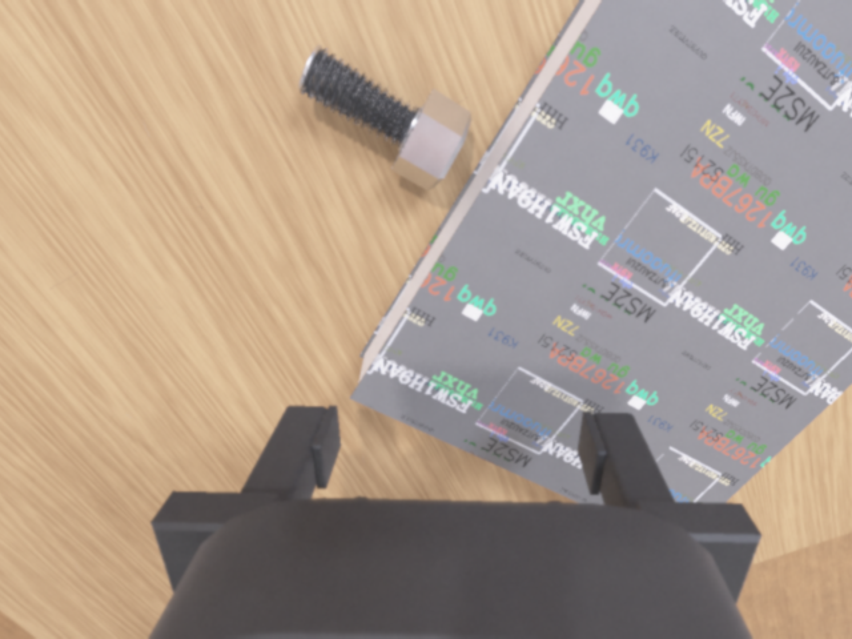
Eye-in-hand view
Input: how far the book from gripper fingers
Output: 0.103 m
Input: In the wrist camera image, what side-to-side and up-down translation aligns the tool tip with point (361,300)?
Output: Left: 0.040 m / up: 0.011 m
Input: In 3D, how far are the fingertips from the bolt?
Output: 0.090 m
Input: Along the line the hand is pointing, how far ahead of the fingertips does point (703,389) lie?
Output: 0.046 m
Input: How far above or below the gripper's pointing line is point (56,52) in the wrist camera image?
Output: Up: 0.098 m
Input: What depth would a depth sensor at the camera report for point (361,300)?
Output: 0.205 m
